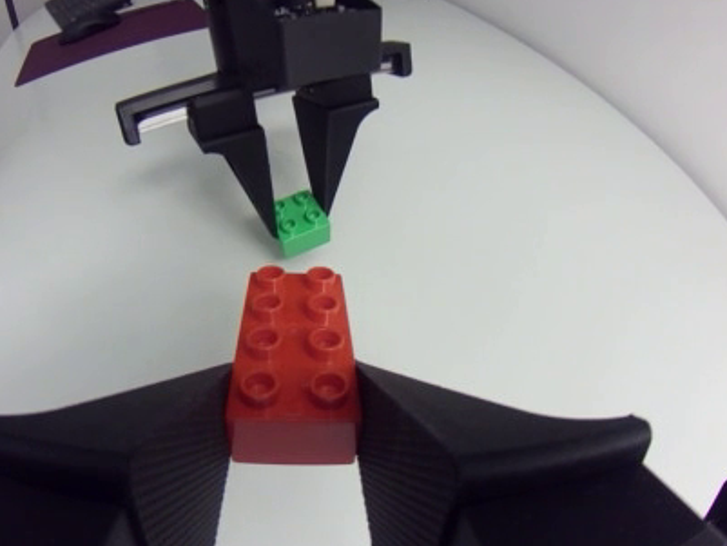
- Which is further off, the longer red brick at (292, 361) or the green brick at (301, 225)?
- The more distant is the green brick.
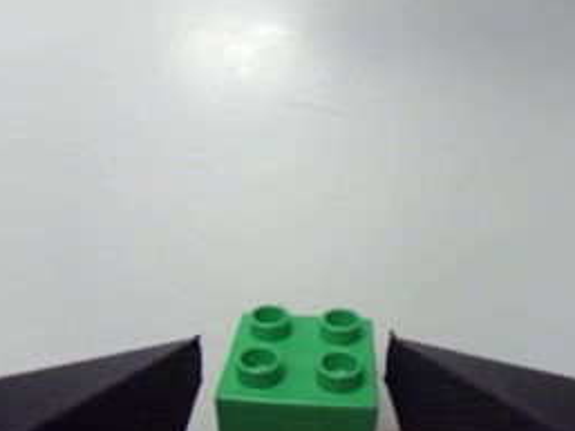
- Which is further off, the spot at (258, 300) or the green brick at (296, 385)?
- The more distant is the spot at (258, 300).
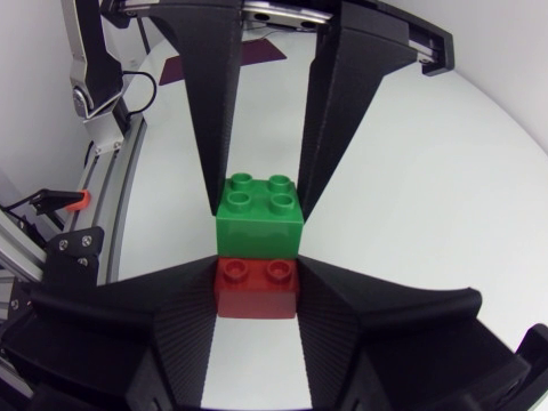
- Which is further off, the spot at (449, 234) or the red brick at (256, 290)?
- The more distant is the spot at (449, 234).
